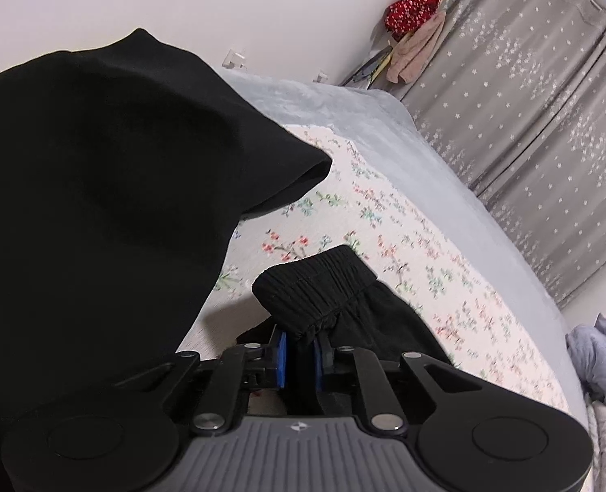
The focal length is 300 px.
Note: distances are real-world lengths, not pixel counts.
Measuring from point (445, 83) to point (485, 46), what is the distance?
1.353 feet

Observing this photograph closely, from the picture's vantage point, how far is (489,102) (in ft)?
4.835

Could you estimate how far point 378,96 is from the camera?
95.3 centimetres

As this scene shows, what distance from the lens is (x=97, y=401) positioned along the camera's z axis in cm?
5.5

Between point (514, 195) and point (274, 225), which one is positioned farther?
point (514, 195)

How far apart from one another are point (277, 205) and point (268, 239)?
41 millimetres

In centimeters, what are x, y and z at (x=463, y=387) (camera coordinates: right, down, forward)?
(4.6, 4.0, 7.1)

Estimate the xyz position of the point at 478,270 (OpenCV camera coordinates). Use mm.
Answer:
(312, 40, 472)

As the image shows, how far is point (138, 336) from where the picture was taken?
0.119m

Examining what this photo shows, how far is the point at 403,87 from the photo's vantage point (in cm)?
171.9

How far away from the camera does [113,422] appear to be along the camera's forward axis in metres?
0.049

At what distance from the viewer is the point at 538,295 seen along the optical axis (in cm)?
76.6

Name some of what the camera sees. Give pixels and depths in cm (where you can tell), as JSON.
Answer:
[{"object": "bed", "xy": [349, 104], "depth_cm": 68.9}, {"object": "black pants", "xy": [97, 198]}, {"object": "gathered elastic waistband", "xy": [312, 279]}, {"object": "floral mat", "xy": [389, 238], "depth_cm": 33.2}]

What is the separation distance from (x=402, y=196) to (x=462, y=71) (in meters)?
1.693

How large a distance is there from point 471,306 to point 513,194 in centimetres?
173.9

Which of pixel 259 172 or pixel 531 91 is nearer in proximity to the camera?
pixel 259 172

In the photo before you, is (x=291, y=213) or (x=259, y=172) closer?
(x=259, y=172)

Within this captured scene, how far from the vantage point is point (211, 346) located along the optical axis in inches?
5.84
